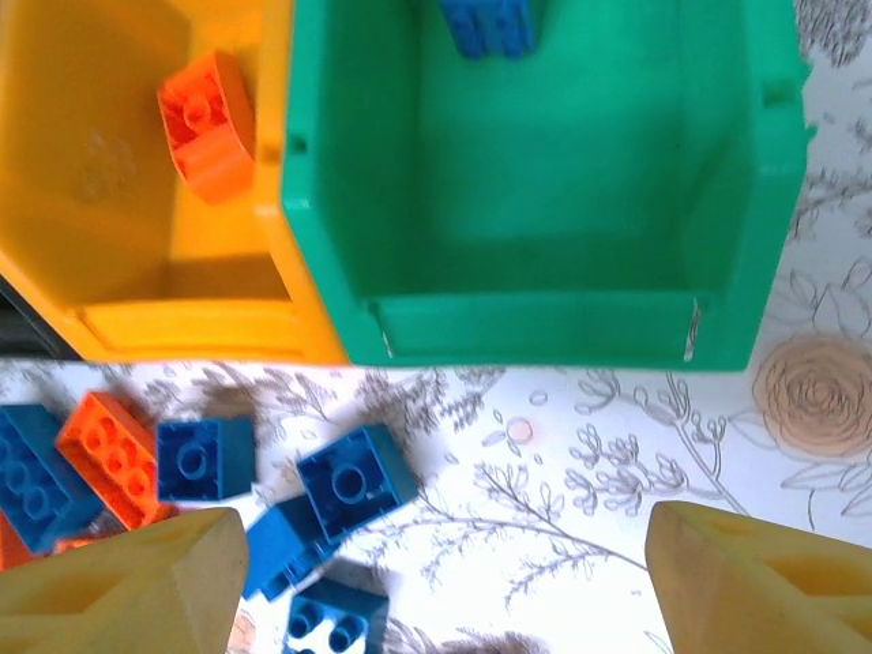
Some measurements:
Q1. Moving from the red-orange lego at (207,123) to the blue lego at (488,25), does the horizontal pixel coordinate increase?
A1. Yes

Q2. Swiping on a touchscreen showing this image from the blue lego at (488,25) straight over to the red-orange lego at (207,123), would the swipe go left or right?
A2. Left

